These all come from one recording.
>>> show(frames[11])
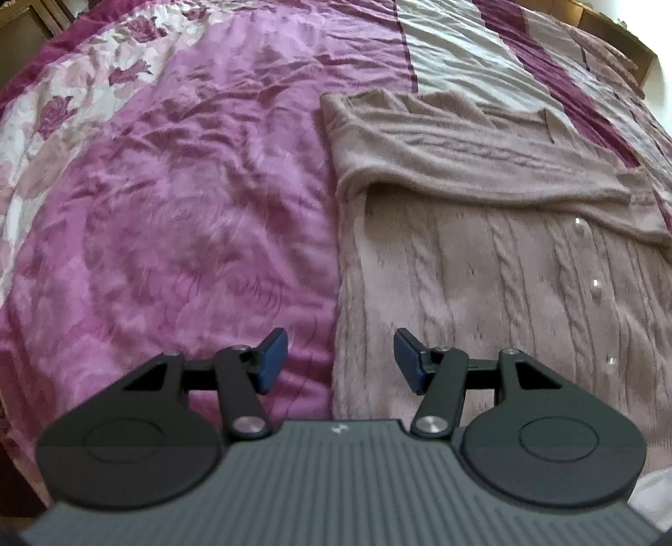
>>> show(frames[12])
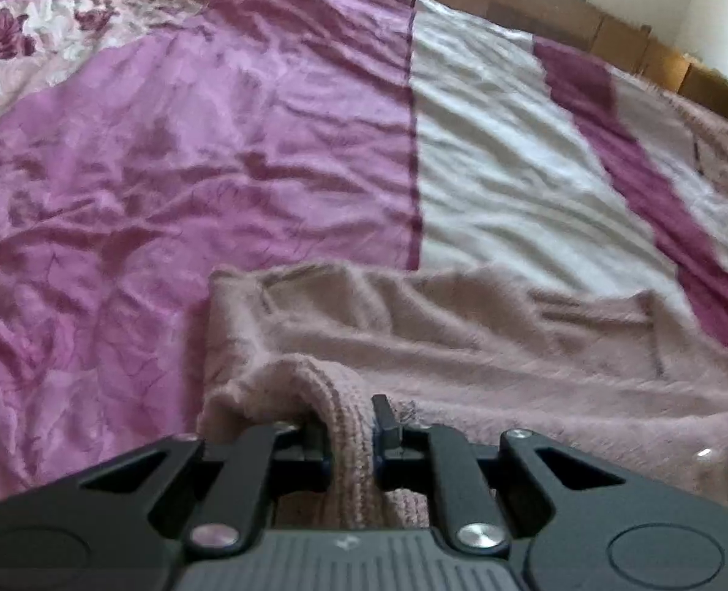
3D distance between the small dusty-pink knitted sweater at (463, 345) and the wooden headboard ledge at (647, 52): 100.8in.
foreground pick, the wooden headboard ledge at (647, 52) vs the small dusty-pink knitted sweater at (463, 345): The small dusty-pink knitted sweater.
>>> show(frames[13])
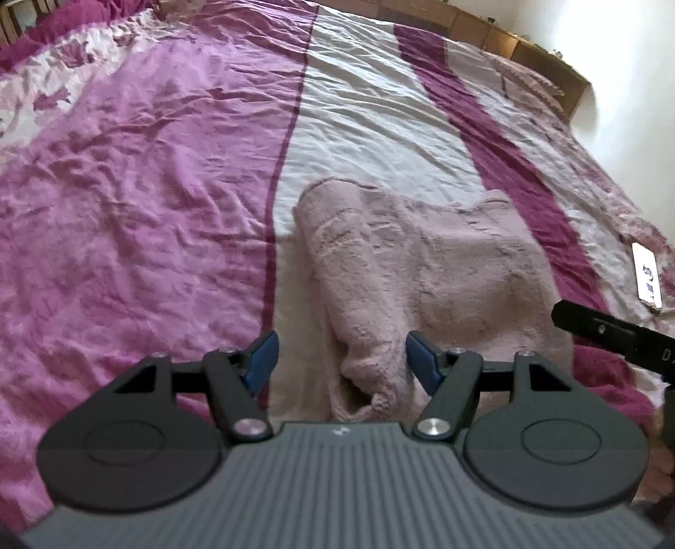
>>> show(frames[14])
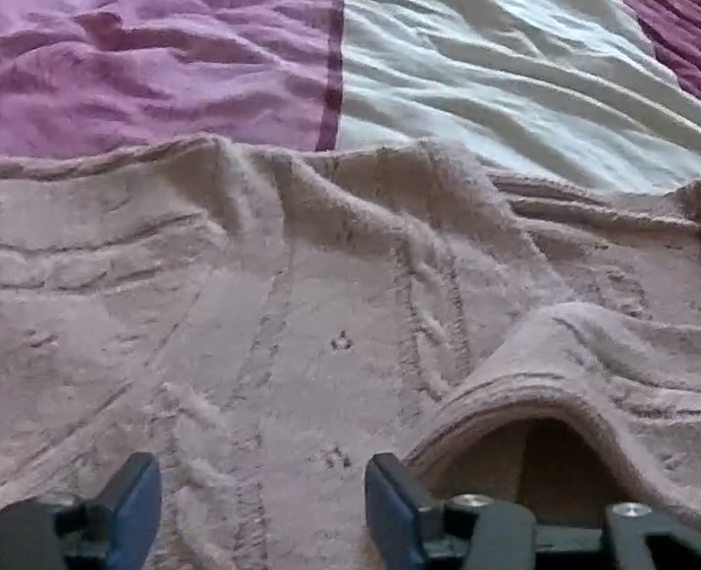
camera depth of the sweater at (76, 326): 8.9in.
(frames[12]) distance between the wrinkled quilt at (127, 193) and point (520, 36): 37.8in.
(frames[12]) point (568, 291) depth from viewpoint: 13.1in.
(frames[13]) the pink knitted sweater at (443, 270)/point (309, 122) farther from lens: Point (309, 122).
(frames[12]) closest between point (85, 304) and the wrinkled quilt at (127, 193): Point (85, 304).
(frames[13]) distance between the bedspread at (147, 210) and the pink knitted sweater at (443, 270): 10.4in.
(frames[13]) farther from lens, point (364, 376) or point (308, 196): Point (308, 196).
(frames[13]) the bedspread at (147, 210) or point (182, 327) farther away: The bedspread at (147, 210).
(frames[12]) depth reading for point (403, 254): 12.6in.
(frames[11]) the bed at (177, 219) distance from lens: 9.1in.
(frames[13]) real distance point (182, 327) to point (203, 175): 7.0in.
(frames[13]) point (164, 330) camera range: 7.3in.
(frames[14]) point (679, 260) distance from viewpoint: 13.8in.
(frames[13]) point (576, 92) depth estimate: 62.8in.
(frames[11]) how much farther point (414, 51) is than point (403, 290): 10.2in.
